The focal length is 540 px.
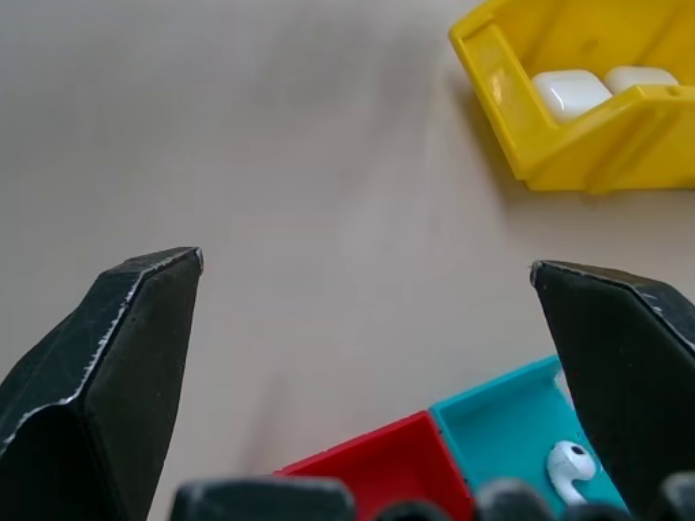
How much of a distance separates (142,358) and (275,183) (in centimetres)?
19.1

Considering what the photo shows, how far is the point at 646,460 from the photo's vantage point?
7.3 centimetres

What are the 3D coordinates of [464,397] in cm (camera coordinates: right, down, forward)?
(3.8, 4.4, 17.8)

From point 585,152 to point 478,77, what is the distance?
74mm

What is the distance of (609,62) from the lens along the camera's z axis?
1.141 feet

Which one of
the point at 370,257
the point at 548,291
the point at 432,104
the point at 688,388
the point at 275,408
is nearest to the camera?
the point at 688,388

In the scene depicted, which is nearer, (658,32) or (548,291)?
(548,291)

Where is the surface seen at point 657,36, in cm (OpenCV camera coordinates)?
(19.9, -14.4, 34.2)

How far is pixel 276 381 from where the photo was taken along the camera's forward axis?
19.8cm

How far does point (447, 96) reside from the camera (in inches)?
12.62

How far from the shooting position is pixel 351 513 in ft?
0.171

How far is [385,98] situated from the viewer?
1.008ft

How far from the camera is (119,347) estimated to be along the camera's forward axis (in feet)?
0.209

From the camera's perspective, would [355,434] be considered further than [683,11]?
No

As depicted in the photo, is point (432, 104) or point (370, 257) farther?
point (432, 104)

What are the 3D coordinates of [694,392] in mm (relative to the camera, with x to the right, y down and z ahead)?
(40, 15, 64)

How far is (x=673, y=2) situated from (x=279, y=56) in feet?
0.797

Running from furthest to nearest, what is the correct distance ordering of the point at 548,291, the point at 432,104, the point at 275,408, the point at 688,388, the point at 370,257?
the point at 432,104 → the point at 370,257 → the point at 275,408 → the point at 548,291 → the point at 688,388

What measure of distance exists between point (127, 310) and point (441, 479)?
13.0cm

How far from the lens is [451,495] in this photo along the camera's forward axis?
16.4 centimetres

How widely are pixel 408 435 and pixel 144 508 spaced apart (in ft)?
0.379

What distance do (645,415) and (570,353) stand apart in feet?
0.067

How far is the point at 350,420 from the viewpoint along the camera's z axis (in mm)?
196
